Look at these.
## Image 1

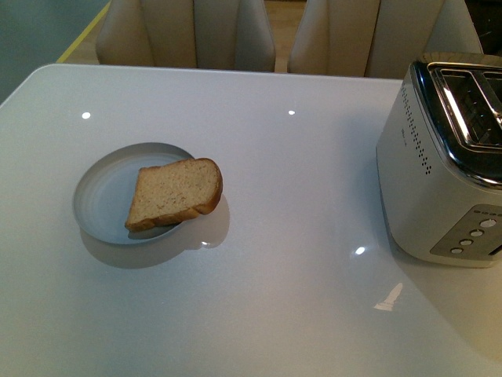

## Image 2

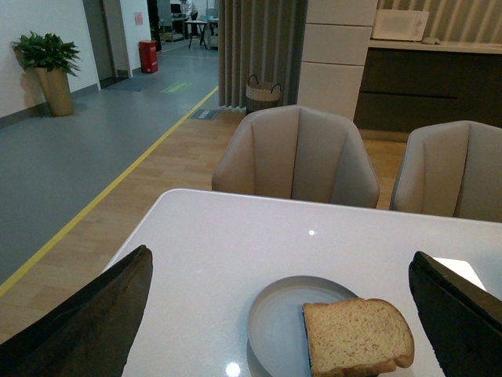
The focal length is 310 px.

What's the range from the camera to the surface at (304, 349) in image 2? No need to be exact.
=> Approximately 45 cm
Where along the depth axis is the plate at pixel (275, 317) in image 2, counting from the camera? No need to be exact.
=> Approximately 49 cm
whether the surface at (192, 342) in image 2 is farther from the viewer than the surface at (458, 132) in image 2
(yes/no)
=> No
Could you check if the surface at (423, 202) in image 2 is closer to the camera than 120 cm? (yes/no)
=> Yes
